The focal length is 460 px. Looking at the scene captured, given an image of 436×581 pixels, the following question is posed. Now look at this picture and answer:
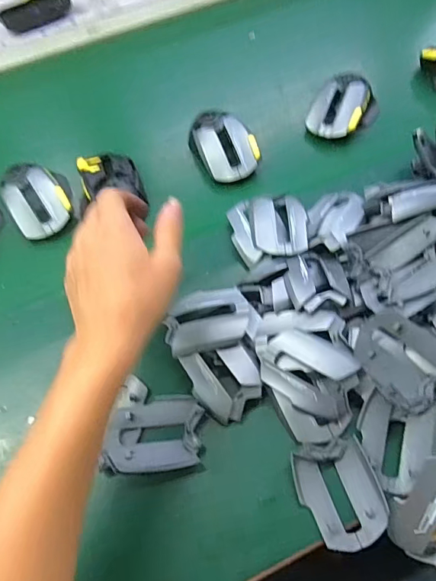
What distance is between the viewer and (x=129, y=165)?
20.15 inches

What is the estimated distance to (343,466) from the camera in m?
0.369

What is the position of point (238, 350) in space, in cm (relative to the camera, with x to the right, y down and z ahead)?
(1.8, 5.3, 40.3)

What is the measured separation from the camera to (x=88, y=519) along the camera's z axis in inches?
14.29

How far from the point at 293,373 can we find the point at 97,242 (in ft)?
0.635

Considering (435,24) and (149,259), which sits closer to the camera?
(149,259)

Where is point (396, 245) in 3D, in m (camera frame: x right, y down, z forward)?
(0.164, -0.041, 0.418)

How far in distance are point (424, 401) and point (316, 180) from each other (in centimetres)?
27.9

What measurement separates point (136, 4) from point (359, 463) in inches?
28.34

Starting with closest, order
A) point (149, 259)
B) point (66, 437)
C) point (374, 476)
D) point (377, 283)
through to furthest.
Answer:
point (66, 437) < point (149, 259) < point (374, 476) < point (377, 283)

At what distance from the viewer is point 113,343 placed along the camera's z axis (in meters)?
0.292

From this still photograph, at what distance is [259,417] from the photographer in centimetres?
39.2

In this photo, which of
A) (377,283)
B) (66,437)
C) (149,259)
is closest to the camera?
(66,437)

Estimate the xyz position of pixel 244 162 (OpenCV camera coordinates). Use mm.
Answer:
(30, -145, 514)

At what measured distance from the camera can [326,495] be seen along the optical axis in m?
0.361

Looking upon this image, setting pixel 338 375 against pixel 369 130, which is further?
pixel 369 130

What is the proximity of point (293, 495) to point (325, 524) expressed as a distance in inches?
1.20

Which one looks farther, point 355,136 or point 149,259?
point 355,136

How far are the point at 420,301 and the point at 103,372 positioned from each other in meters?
0.270

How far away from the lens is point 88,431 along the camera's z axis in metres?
0.282

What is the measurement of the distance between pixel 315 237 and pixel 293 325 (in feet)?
0.351

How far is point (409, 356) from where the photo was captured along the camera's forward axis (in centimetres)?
38.8

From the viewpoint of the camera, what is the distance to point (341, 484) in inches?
14.39
